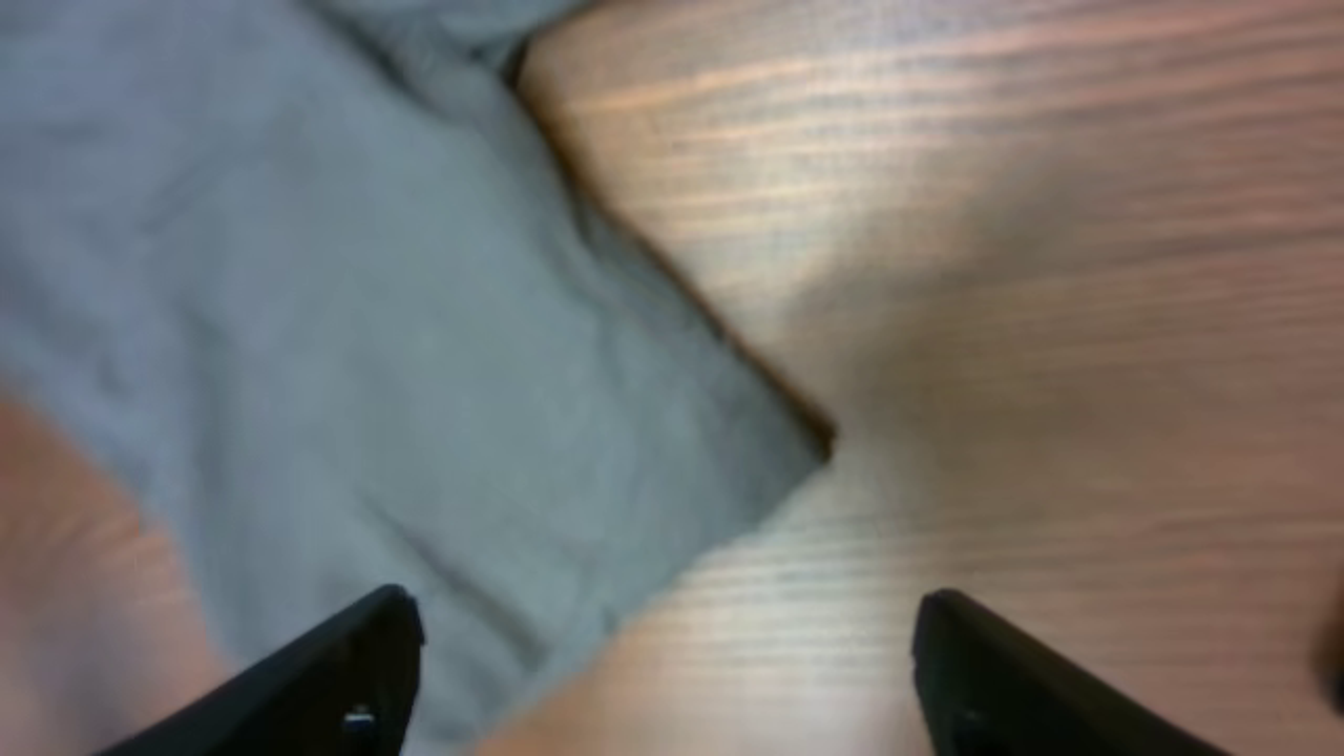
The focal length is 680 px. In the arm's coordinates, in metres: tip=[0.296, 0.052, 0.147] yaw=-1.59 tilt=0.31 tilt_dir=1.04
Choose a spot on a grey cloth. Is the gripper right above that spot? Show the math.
Grey cloth: at (400, 385)
Going straight down, the gripper lands at: (786, 359)
Offset right in the image ≈ -0.161 m
Offset up in the image ≈ -0.025 m
Image right, in the arm's axes = (cos(yaw), sin(yaw)) = (cos(-1.59), sin(-1.59)) = (-0.019, -1.000)
Image up, in the arm's axes = (-sin(yaw), cos(yaw)) = (1.000, -0.019)
Move = offset right · image right + offset up · image up = -0.161 · (-0.019, -1.000) + (-0.025) · (1.000, -0.019) = (-0.022, 0.161) m
New position = tip + move = (0.296, 0.052) + (-0.022, 0.161) = (0.274, 0.213) m
Distance to move = √((-0.022)² + 0.161²) = 0.162 m
Lined up (within 0.02 m)? 0.162 ≥ 0.02, so no
